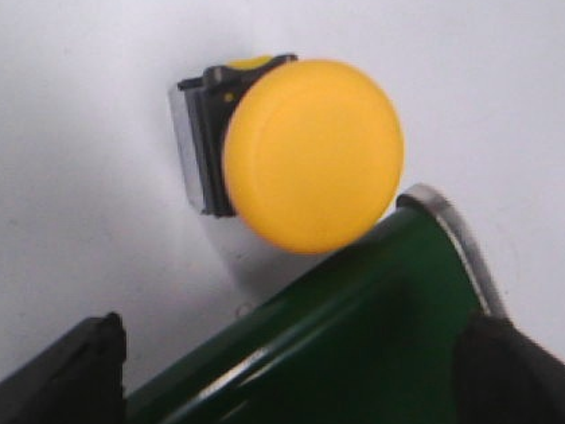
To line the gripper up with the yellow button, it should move zero centimetres to the right and four centimetres up.
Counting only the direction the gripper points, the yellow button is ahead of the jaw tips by three centimetres.
